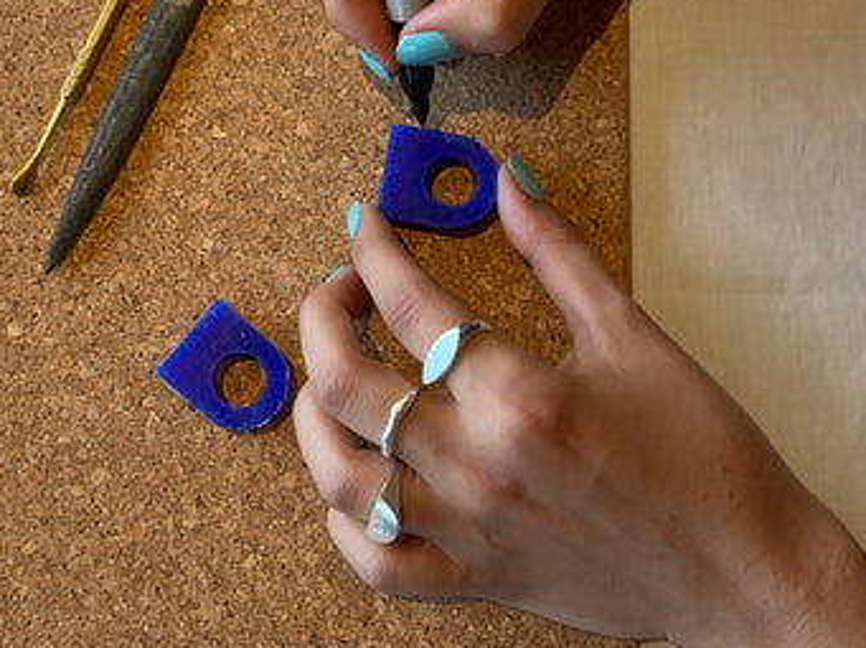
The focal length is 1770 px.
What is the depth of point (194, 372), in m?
0.499
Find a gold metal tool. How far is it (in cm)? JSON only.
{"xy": [102, 29], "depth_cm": 52.0}
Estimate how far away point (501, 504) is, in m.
0.453
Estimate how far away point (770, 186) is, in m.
0.516
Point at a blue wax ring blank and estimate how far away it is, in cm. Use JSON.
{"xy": [212, 362], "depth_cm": 49.9}
